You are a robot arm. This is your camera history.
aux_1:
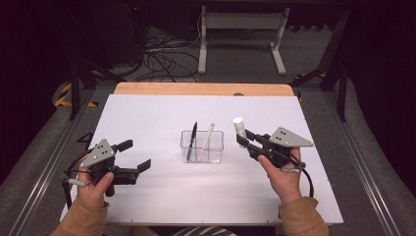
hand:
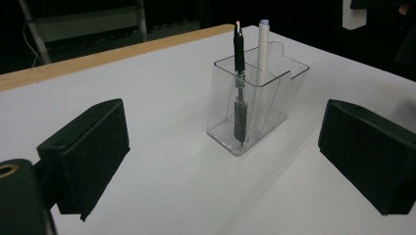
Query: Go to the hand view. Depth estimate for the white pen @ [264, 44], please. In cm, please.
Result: It's 26.6 centimeters away.
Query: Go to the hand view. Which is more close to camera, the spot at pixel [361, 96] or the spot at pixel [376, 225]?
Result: Should be the spot at pixel [376, 225].
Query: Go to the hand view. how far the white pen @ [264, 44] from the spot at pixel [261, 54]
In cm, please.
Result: Somewhere around 1.2 centimeters.
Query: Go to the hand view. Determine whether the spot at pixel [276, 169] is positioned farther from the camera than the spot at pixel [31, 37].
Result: No.
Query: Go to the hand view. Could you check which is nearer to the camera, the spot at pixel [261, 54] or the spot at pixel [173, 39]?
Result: The spot at pixel [261, 54] is in front.
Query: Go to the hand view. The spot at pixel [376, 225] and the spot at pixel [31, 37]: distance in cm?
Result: Straight line: 196.6 centimeters.
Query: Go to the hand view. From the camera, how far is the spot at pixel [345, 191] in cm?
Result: About 23.9 centimeters from the camera.
